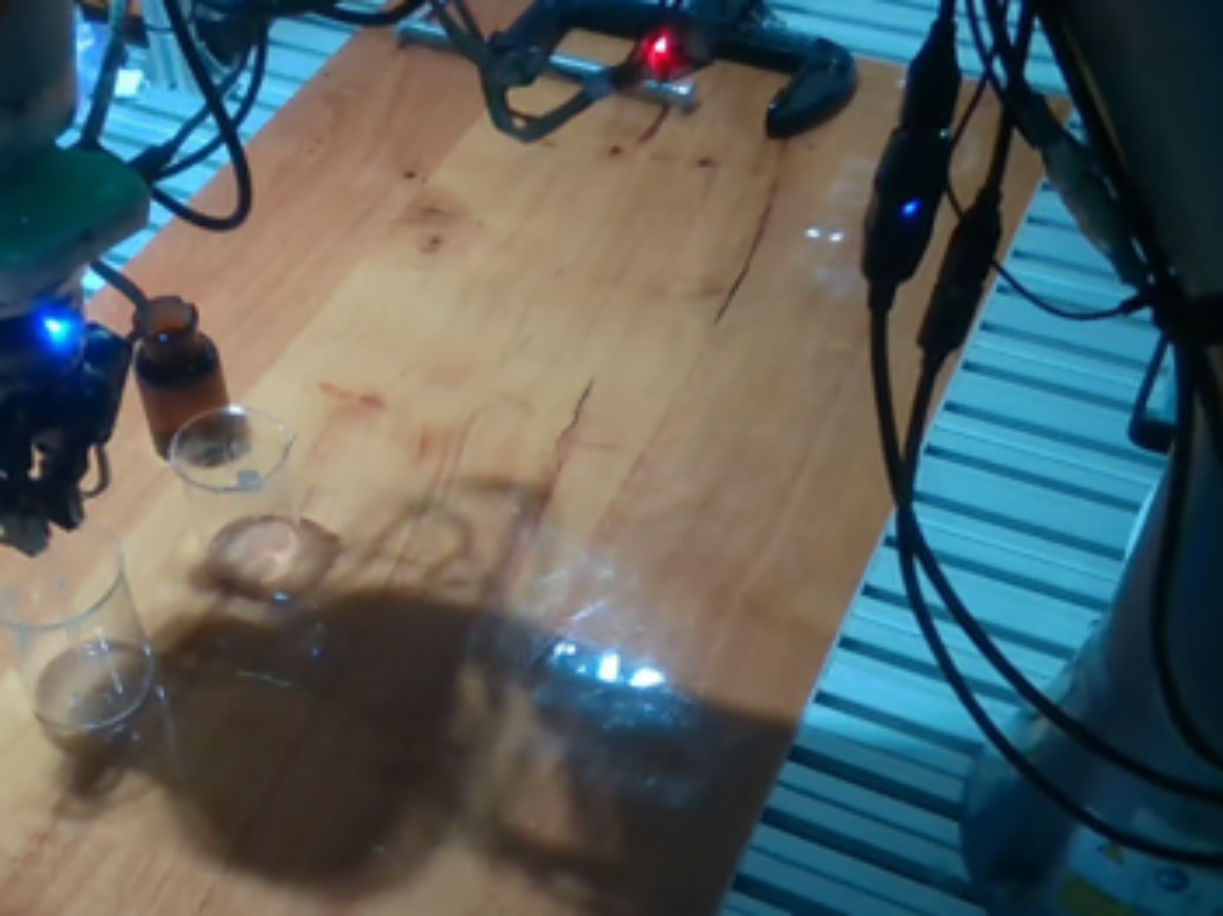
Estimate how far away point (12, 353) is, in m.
0.718
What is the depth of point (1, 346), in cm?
71.3
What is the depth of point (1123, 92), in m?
0.474
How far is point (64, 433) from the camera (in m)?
0.797
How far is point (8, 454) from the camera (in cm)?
77.4
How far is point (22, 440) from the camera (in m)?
0.775
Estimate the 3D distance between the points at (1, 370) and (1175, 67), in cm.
49.6
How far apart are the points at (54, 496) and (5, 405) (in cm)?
9.7
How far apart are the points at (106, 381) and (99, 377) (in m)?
0.005
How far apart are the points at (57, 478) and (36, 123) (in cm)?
23.8
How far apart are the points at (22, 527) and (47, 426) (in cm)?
6.0
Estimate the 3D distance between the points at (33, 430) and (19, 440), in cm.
1.5
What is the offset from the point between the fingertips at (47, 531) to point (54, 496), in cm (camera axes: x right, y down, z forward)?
0.4, -1.8, -0.2
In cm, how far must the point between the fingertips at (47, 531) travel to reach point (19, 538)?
2.7
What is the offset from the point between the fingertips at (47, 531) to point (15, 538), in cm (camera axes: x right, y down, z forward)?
-0.9, 0.4, -2.7
